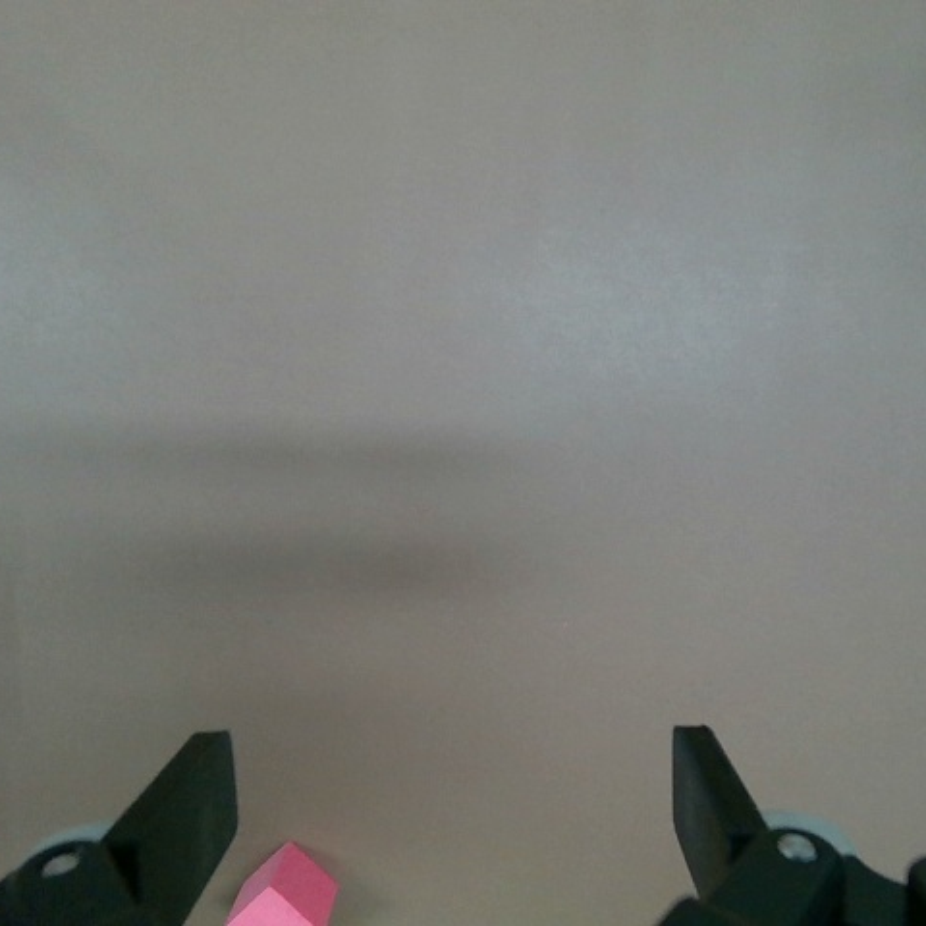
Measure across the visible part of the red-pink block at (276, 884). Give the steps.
Real size ≈ 7.8 cm
Opposite edges: (244, 884), (336, 884)
Size in pixels = 336 - 244 = 92 px
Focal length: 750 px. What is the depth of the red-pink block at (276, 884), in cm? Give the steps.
Distance from the camera = focal length · real size / size in pixels = 750 · 7.8 / 92 = 63.6 cm
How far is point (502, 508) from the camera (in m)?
0.607
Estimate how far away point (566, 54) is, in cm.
56.0
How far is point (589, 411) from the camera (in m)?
0.596
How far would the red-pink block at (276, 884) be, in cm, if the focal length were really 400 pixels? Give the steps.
Distance from the camera = focal length · real size / size in pixels = 400 · 7.8 / 92 = 33.9 cm
